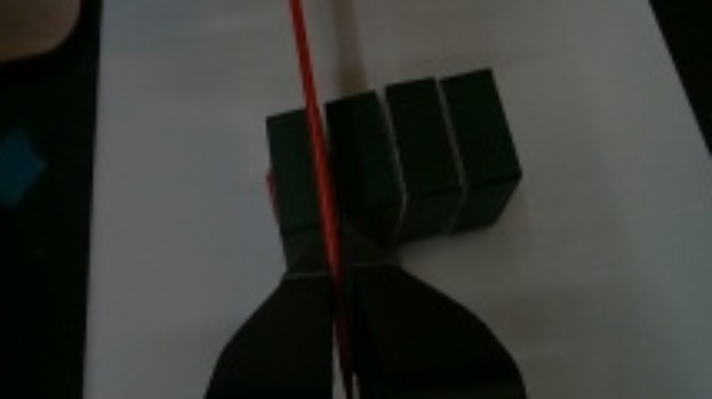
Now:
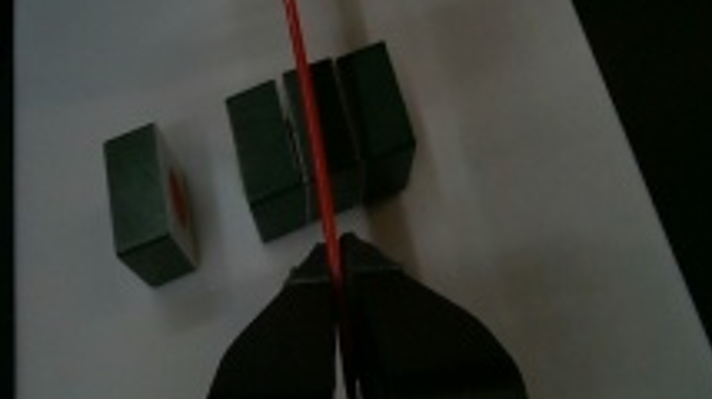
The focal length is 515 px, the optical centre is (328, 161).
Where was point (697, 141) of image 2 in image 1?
out of view
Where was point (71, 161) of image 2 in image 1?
[152, 147]
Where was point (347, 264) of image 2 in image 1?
on the gripper
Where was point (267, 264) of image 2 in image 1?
hidden
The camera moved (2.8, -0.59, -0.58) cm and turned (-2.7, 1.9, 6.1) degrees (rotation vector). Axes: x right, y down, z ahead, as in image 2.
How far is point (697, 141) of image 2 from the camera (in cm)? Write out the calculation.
In image 1: out of view, so can't triangulate
Depth by eye ≈ 20.0 cm
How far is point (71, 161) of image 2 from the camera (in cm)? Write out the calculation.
In image 1: (152, 147)
Lens distortion: small
With the camera's turn undone = (152, 147) rotated by (2.7, -1.9, -6.1) degrees = (131, 142)
Disparity in x = 131 − 71 = 60 px
Pixels from centre = 131 − 328 = -197 px
Depth = (focal length × move right − pixels from centre × move ahead) / disparity = (515 × 2.8 − (-197) × (-0.58)) / 60 = (1442 − 114.26) / 60 = 1327.74 / 60 = 22.1 cm
